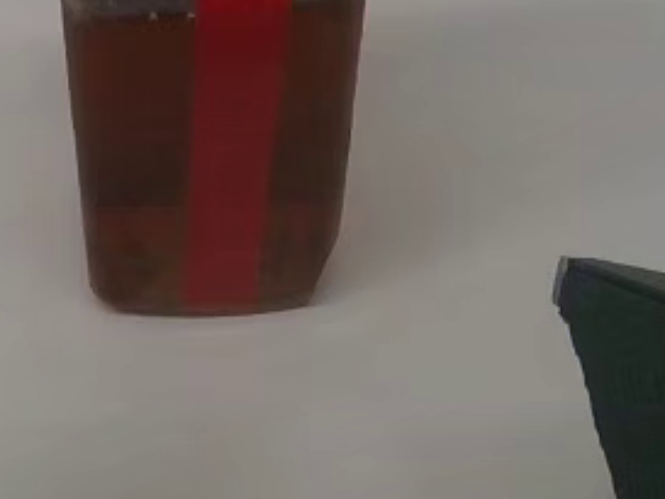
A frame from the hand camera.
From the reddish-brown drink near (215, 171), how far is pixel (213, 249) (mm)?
15 millimeters.
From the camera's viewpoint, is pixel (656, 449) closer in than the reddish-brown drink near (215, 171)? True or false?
True.
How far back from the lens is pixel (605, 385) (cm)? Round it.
10 centimeters.
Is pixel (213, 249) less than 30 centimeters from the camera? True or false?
True.
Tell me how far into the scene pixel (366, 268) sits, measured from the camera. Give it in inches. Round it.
7 inches.
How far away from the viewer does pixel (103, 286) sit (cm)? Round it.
16 centimeters.
